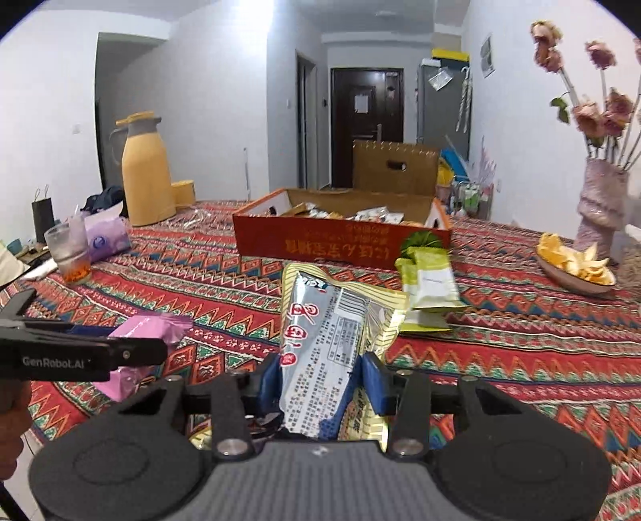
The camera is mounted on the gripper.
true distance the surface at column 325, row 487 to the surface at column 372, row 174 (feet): 4
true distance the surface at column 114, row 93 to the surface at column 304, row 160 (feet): 10
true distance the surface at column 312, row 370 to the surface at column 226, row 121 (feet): 11
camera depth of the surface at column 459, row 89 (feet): 7
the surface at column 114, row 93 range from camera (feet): 9
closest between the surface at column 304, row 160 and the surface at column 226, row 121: surface at column 226, row 121
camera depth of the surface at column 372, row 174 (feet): 4
